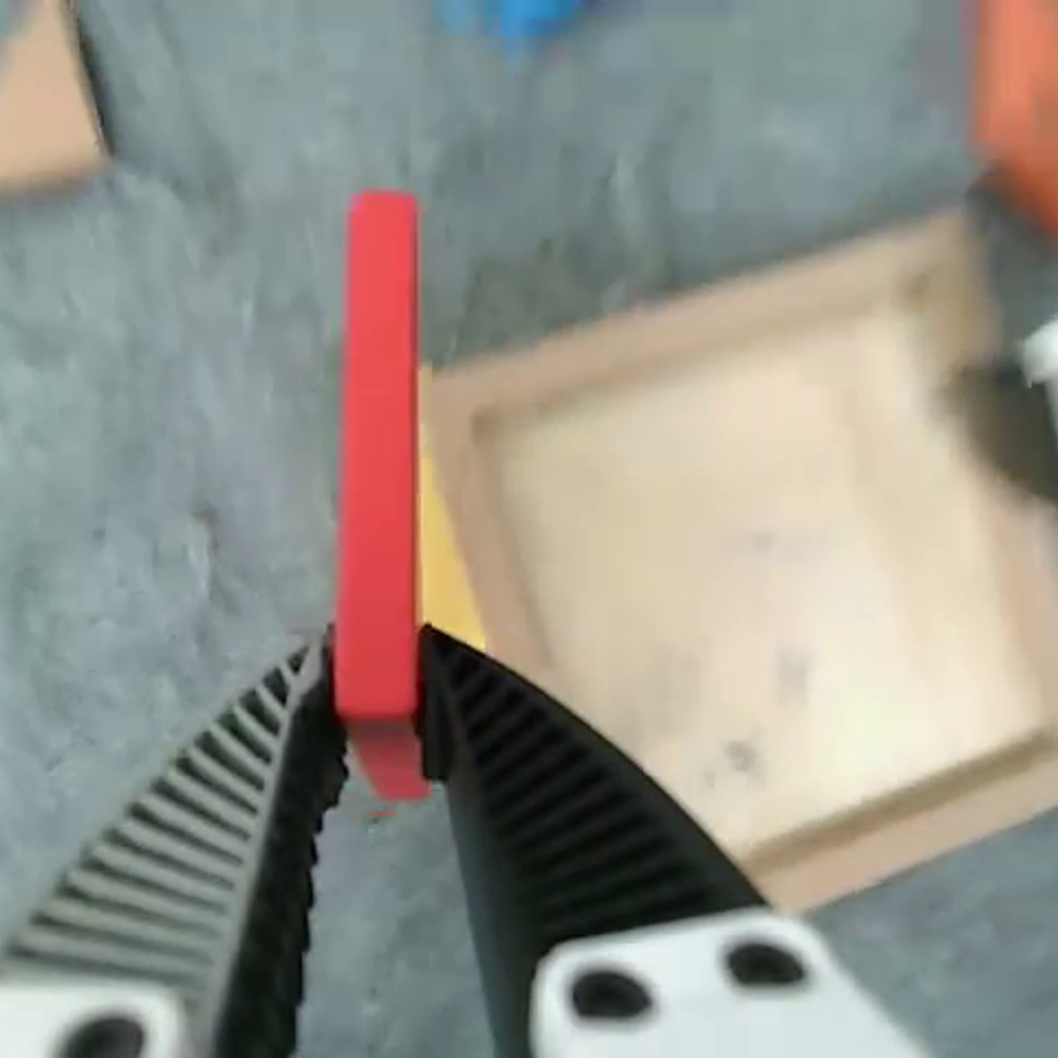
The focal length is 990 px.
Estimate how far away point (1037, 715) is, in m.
0.196
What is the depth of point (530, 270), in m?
0.187
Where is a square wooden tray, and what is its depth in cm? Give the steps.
Position in the image: (735, 530)
Endpoints: (684, 298), (868, 885)
Size in pixels = √((868 - 684)² + (885 - 298)²) = 615 px
Actual size ≈ 12.1 cm
Depth = focal length · actual size / size in pixels = 990 · 12.1 / 615 = 19.5 cm
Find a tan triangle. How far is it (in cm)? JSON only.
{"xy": [29, 133], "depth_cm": 18.5}
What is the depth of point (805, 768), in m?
0.196
